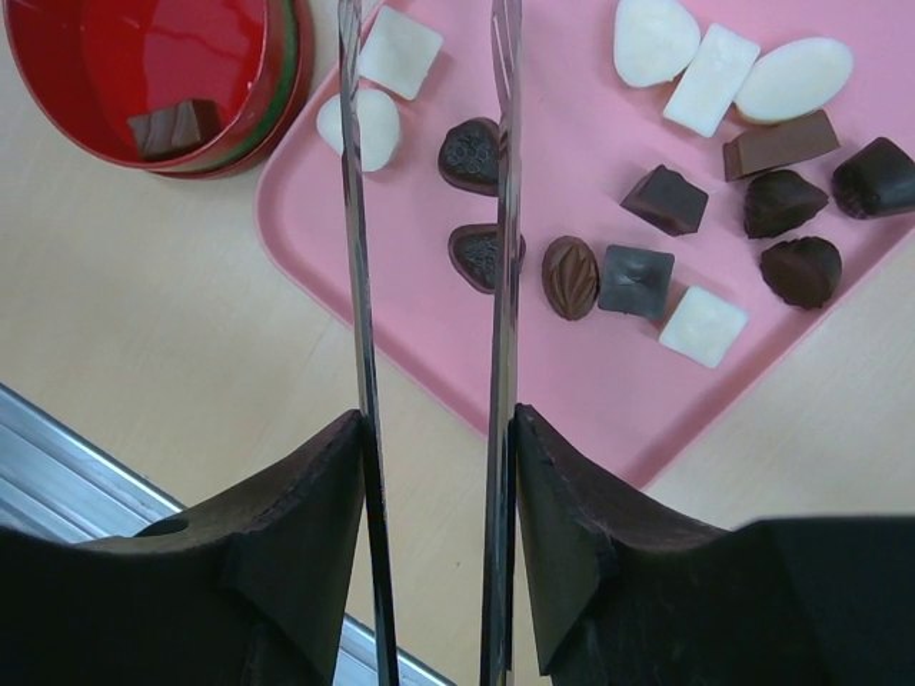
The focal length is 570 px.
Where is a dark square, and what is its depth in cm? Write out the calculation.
Position in the image: (636, 275)
Opposite edges: (602, 276), (669, 288)
Apparent size = √((669 - 602)² + (288 - 276)²) = 68 px
Physical size ≈ 2.7 cm
Depth = focal length · physical size / apparent size = 570 · 2.7 / 68 = 22.6 cm
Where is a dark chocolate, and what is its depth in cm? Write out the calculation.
Position in the image: (872, 185)
Opposite edges: (873, 142), (873, 217)
Apparent size = 217 - 142 = 75 px
Physical size ≈ 2.8 cm
Depth = focal length · physical size / apparent size = 570 · 2.8 / 75 = 21.3 cm
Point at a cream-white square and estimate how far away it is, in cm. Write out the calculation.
Position in the image: (706, 325)
Opposite edges: (688, 357), (720, 297)
Apparent size = √((720 - 688)² + (357 - 297)²) = 68 px
Physical size ≈ 2.7 cm
Depth = focal length · physical size / apparent size = 570 · 2.7 / 68 = 22.6 cm
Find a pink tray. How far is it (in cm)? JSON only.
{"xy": [631, 400], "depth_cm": 25.3}
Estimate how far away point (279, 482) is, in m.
0.094
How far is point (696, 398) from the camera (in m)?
0.249
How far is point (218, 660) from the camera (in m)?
0.057
